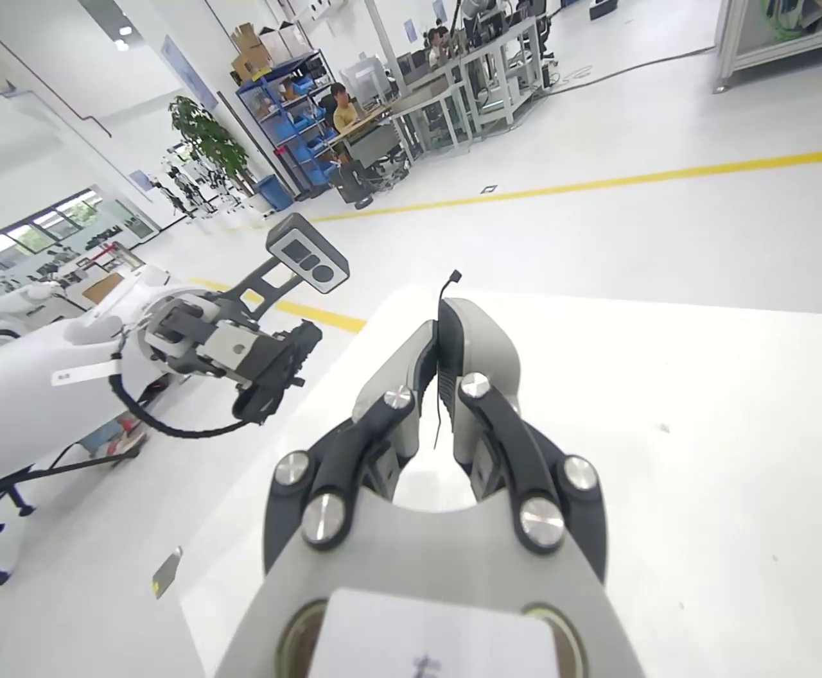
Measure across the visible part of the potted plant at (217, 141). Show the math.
True span ≈ 51.1 cm
Edges: (204, 155), (227, 132)
Span in the image = √((227 - 204)² + (155 - 132)²) = 33 px
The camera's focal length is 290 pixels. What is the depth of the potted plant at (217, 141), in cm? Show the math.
Depth = focal length × true span / span in the image = 290 × 51.1 / 33 = 449.1 cm
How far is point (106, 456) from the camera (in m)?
1.66
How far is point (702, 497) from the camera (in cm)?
25.0
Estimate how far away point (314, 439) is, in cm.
45.5
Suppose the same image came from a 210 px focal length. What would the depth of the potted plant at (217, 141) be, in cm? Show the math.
Depth = focal length × true span / span in the image = 210 × 51.1 / 33 = 325.2 cm
